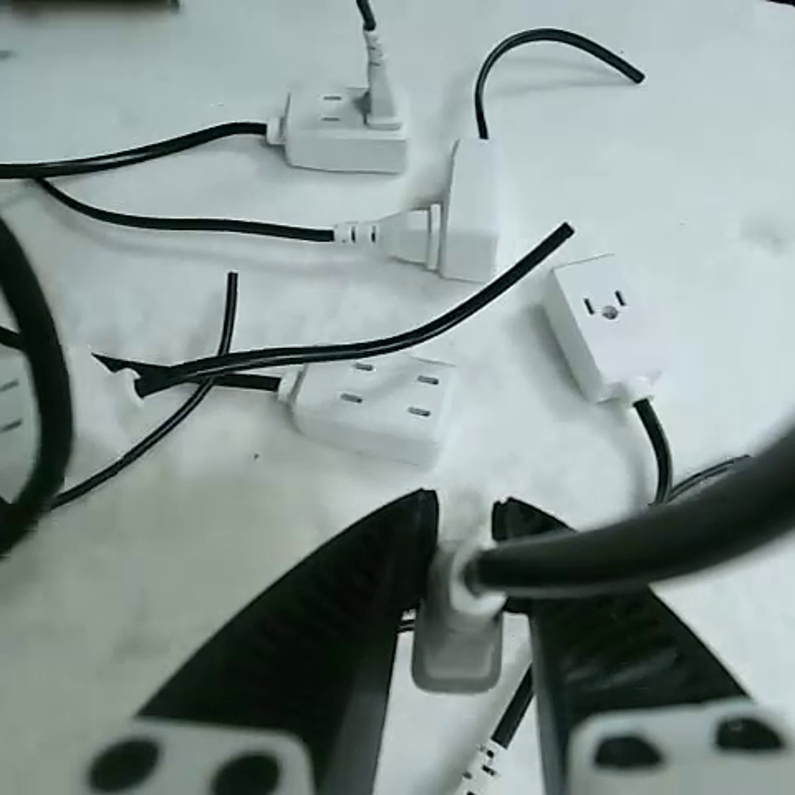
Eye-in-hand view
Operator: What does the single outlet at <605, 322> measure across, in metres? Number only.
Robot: 0.03
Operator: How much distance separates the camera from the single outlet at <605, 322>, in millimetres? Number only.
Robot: 258
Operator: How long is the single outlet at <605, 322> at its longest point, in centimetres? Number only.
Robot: 5
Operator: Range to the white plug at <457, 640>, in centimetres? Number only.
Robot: 12
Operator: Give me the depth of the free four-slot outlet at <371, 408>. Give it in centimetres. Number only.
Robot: 23
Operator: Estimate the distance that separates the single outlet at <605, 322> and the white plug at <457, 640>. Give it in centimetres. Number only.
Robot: 16
